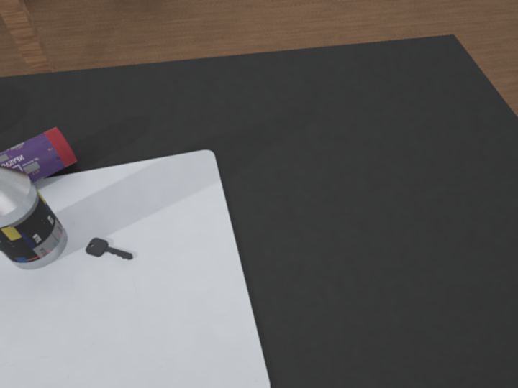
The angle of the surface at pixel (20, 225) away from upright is 0 deg.
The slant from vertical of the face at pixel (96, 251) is 89 deg.
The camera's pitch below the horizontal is 53 deg.
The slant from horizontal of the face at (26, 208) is 90 deg.
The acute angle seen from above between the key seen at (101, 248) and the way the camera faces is 71 deg.
